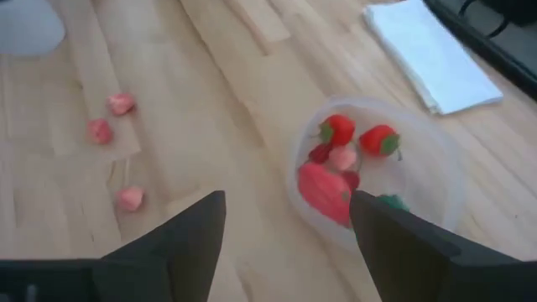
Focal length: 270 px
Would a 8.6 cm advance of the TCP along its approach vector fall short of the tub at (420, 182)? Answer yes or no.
Yes
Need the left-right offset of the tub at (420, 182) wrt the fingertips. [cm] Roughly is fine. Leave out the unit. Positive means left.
-17
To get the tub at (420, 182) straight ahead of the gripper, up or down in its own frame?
down
